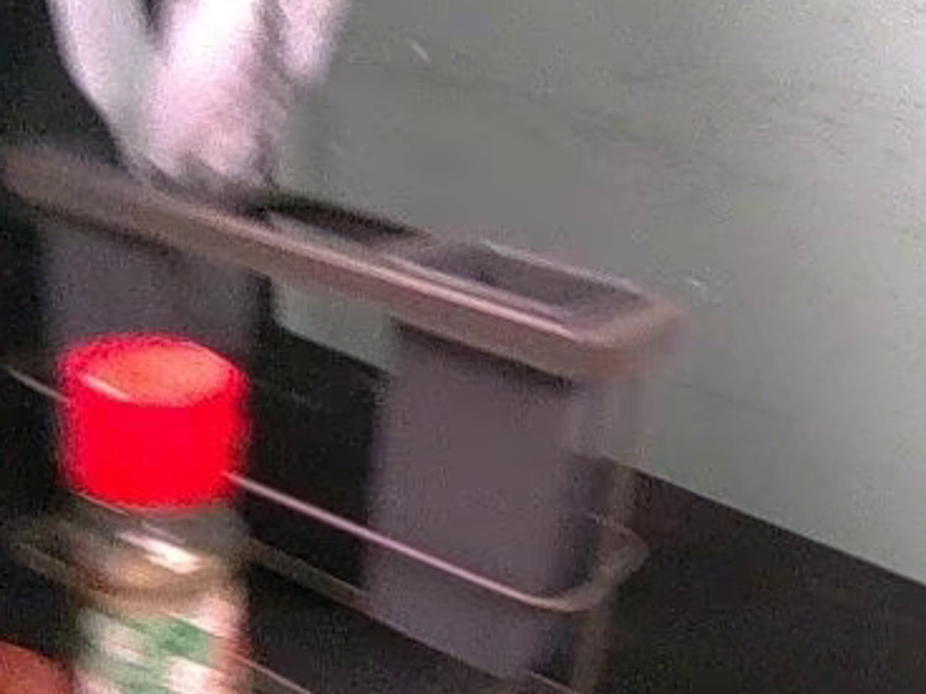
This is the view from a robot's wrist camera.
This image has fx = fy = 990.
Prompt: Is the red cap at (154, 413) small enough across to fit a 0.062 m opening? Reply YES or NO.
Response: YES

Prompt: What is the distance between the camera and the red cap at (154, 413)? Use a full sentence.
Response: The red cap at (154, 413) sits 18.2 cm from the camera.

